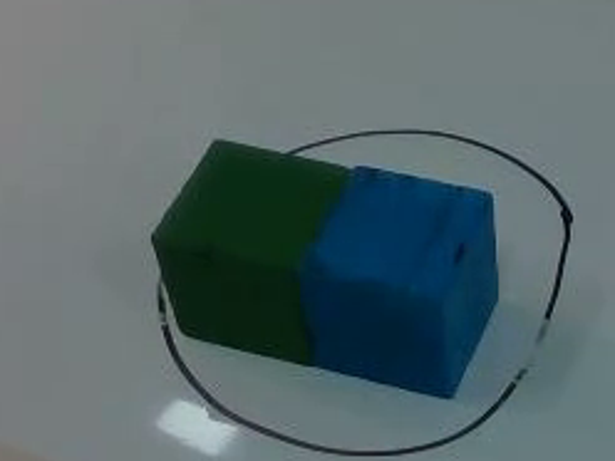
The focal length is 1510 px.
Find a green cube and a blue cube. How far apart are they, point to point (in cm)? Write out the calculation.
Green cube: pixel (236, 236), depth ≈ 47.1 cm
Blue cube: pixel (400, 263), depth ≈ 46.0 cm
Offset in the image plane ≈ 5.2 cm
Depth offset = 47.1 − 46.0 = 1.1 cm
Total distance = √(offset in the image plane² + depth offset²) = √(5.2² + 1.1²) = 5.3 cm
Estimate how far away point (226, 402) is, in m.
0.494
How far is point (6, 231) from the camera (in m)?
0.552
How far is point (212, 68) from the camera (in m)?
0.610
